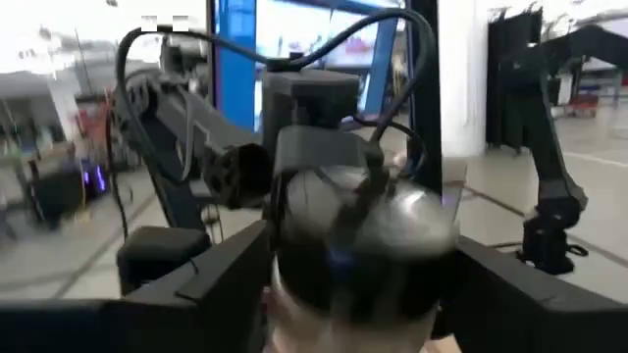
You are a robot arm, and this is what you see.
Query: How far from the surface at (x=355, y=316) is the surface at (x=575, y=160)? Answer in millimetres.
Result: about 4692 millimetres
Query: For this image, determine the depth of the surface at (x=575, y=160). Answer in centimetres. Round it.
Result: about 367 centimetres
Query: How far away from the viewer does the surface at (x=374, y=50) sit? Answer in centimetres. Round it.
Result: about 100 centimetres
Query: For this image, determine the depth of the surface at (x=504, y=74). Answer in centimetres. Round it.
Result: about 56 centimetres
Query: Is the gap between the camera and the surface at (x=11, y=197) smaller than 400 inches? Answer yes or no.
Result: yes
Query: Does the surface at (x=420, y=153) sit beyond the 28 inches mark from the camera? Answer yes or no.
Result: no
